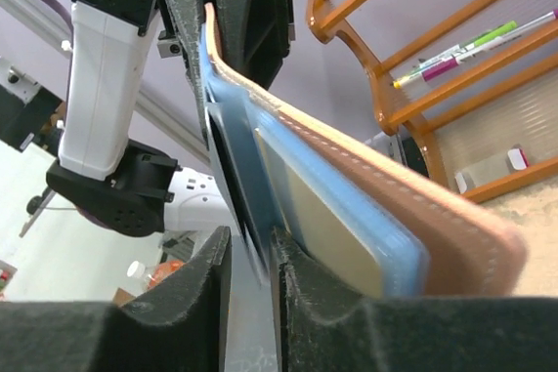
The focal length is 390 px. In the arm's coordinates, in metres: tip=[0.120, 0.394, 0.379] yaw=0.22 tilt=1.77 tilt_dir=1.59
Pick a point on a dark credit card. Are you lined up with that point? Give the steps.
Dark credit card: pixel (234, 170)
Spot straight below the gripper: below the picture
Error right in the picture ≈ 0.014 m
Error up in the picture ≈ 0.003 m
Picture right, in the arm's axes = (cos(yaw), sin(yaw)) = (cos(0.22), sin(0.22)) = (0.976, 0.218)
Picture up, in the arm's axes = (-sin(yaw), cos(yaw)) = (-0.218, 0.976)
Move = error right × picture right + error up × picture up = 0.014 × (0.976, 0.218) + 0.003 × (-0.218, 0.976) = (0.013, 0.006) m
Target = tip + move = (0.120, 0.394) + (0.013, 0.006) = (0.133, 0.400) m
Distance to move = √(0.013² + 0.006²) = 0.014 m
Lined up (within 0.02 m)? 0.014 < 0.02, so yes
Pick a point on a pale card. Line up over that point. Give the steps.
Pale card: pixel (323, 233)
Spot straight below the gripper: below the picture
Error right in the picture ≈ 0.034 m
Error up in the picture ≈ -0.034 m (measured in the arm's xy plane; from this camera angle, the point appears above the landing spot)
Picture right, in the arm's axes = (cos(yaw), sin(yaw)) = (cos(0.22), sin(0.22)) = (0.976, 0.218)
Picture up, in the arm's axes = (-sin(yaw), cos(yaw)) = (-0.218, 0.976)
Move = error right × picture right + error up × picture up = 0.034 × (0.976, 0.218) + (-0.034) × (-0.218, 0.976) = (0.041, -0.026) m
Target = tip + move = (0.120, 0.394) + (0.041, -0.026) = (0.161, 0.368) m
Distance to move = √(0.041² + (-0.026)²) = 0.049 m
Lined up already (within 0.02 m)? 0.049 ≥ 0.02, so no
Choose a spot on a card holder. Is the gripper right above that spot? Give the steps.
Card holder: pixel (412, 194)
Spot straight below the gripper: below the picture
Error right in the picture ≈ 0.060 m
Error up in the picture ≈ -0.046 m (measured in the arm's xy plane; from this camera angle, the point appears above the landing spot)
Picture right, in the arm's axes = (cos(yaw), sin(yaw)) = (cos(0.22), sin(0.22)) = (0.976, 0.218)
Picture up, in the arm's axes = (-sin(yaw), cos(yaw)) = (-0.218, 0.976)
Move = error right × picture right + error up × picture up = 0.060 × (0.976, 0.218) + (-0.046) × (-0.218, 0.976) = (0.069, -0.032) m
Target = tip + move = (0.120, 0.394) + (0.069, -0.032) = (0.189, 0.362) m
Distance to move = √(0.069² + (-0.032)²) = 0.076 m
Lined up (within 0.02 m)? 0.076 ≥ 0.02, so no
